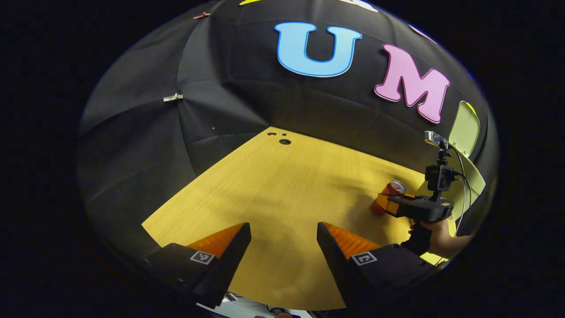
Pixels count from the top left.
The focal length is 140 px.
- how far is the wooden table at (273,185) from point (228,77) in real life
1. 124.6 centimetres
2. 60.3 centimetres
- 2. 60.3 centimetres
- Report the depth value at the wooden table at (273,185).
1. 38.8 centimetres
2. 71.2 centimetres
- 1. 38.8 centimetres
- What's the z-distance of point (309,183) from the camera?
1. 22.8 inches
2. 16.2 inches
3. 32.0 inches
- 2. 16.2 inches
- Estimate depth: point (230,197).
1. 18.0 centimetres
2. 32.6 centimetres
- 2. 32.6 centimetres
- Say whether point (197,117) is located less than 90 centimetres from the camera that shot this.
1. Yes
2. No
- 1. Yes
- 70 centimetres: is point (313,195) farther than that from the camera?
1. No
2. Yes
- 1. No
